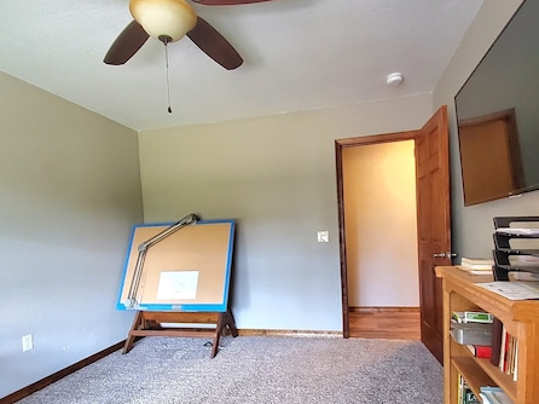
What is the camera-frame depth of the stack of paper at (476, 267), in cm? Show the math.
Edge pixels: (460, 265), (492, 267)
Actual size across the view ≈ 15.4 cm
Apparent size = √((492 - 460)² + (267 - 265)²) = 32 px
Focal length ≈ 300 px
Distance = focal length × actual size / apparent size = 300 × 15.4 / 32 = 144.4 cm
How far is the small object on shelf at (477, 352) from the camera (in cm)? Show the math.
Edge pixels: (467, 348), (492, 350)
Actual size across the view ≈ 10.2 cm
Apparent size = √((492 - 467)² + (350 - 348)²) = 25 px
Distance = focal length × actual size / apparent size = 300 × 10.2 / 25 = 122.4 cm
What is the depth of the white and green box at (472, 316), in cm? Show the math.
Edge pixels: (451, 317), (493, 317)
Actual size across the view ≈ 18.6 cm
Apparent size = 493 - 451 = 42 px
Distance = focal length × actual size / apparent size = 300 × 18.6 / 42 = 132.9 cm
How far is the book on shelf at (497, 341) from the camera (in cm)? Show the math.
Edge pixels: (498, 318), (495, 366)
Actual size across the view ≈ 17.7 cm
Apparent size = √((498 - 495)² + (366 - 318)²) = 48 px
Distance = focal length × actual size / apparent size = 300 × 17.7 / 48 = 110.6 cm
